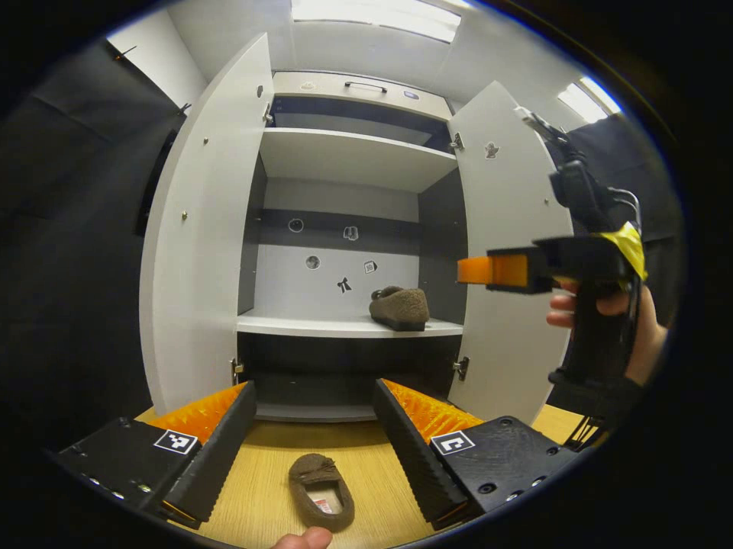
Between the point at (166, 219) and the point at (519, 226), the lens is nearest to the point at (166, 219).
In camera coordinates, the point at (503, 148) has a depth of 14 inches.
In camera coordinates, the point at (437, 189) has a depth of 24 inches.
